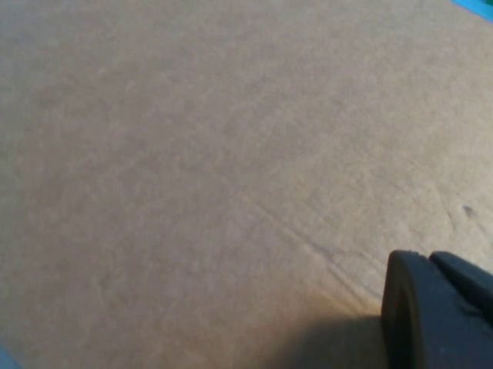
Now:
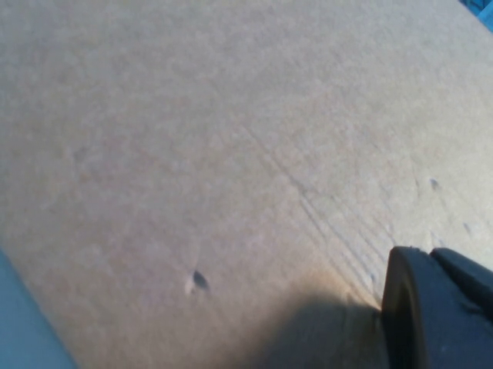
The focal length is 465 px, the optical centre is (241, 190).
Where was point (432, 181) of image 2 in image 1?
[465, 208]
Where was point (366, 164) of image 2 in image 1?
[390, 209]
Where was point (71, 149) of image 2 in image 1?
[96, 277]
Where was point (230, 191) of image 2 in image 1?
[255, 278]
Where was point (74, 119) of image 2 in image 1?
[95, 246]
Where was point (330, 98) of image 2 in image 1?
[340, 150]
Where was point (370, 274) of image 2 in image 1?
hidden
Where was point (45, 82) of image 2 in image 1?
[64, 217]
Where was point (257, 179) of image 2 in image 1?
[280, 257]
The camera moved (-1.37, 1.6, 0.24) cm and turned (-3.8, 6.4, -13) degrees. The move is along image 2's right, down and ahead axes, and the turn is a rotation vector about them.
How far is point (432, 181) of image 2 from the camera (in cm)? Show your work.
In image 1: (465, 208)
Lens distortion: small
With the camera's turn undone = (465, 208) rotated by (3.8, -6.4, 13) degrees = (398, 219)
Disparity in y = 219 - 181 = 38 px
Pixels from centre = 219 - 190 = 29 px
Depth = (focal length * move down - pixels from centre * move ahead) / disparity = (465 * 1.6 - 29 * 0.24) / 38 = (744 - 6.96) / 38 = 737.04 / 38 = 19.4 cm
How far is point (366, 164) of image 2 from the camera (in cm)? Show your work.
In image 1: (390, 209)
Lens distortion: small
With the camera's turn undone = (390, 209) rotated by (3.8, -6.4, 13) degrees = (330, 205)
Disparity in y = 205 - 164 = 41 px
Pixels from centre = 205 - 190 = 15 px
Depth = (focal length * move down - pixels from centre * move ahead) / disparity = (465 * 1.6 - 15 * 0.24) / 41 = (744 - 3.6) / 41 = 740.4 / 41 = 18.1 cm
